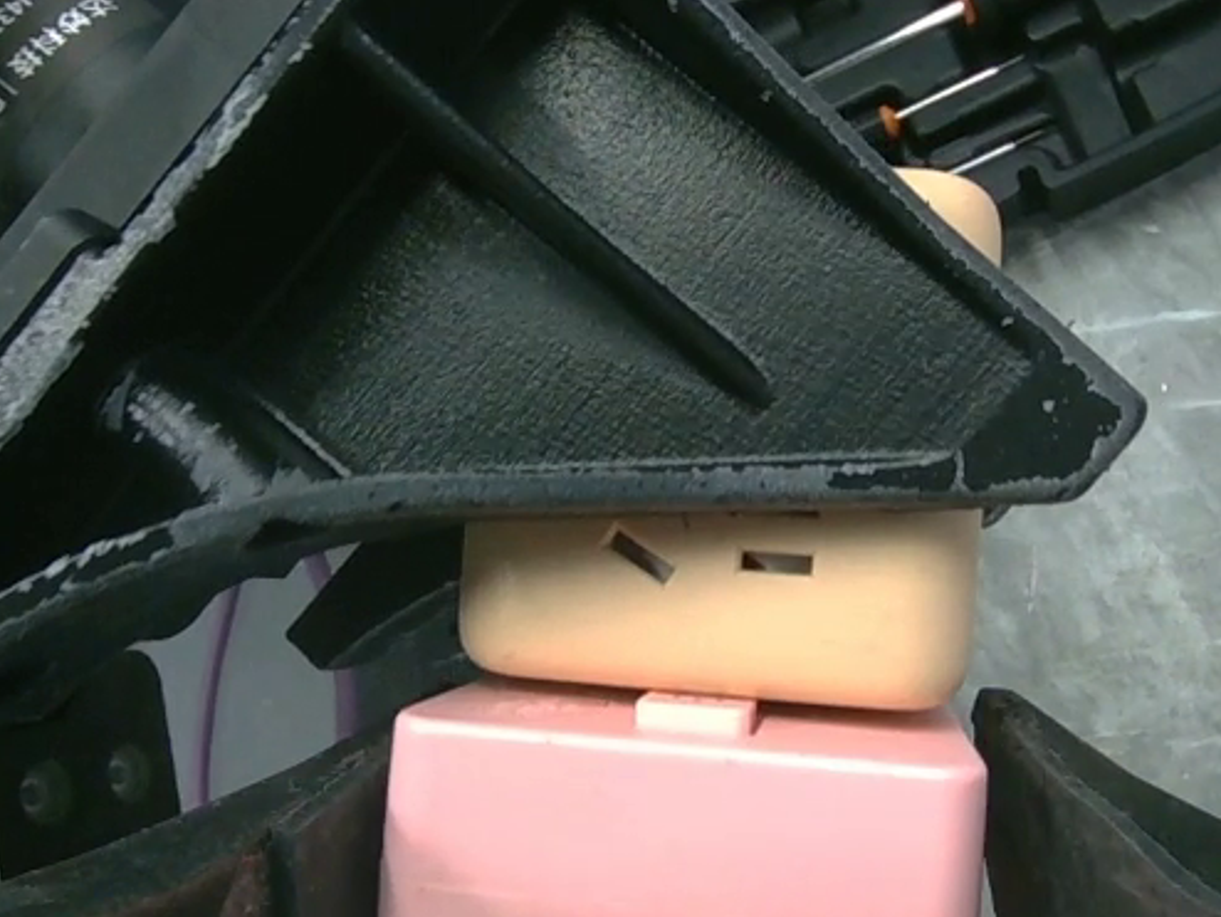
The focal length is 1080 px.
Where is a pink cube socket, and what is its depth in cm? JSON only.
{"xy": [683, 863], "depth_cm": 10.2}
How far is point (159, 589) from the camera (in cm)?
10.2
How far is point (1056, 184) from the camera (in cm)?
33.0
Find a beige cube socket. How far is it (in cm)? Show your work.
Position in the image: (764, 606)
Opposite edges: (460, 610), (972, 610)
Size in the image = 972 - 460 = 512 px
Actual size ≈ 5.4 cm
Depth = focal length * actual size / size in the image = 1080 * 5.4 / 512 = 11.4 cm
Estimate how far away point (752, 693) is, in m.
0.111
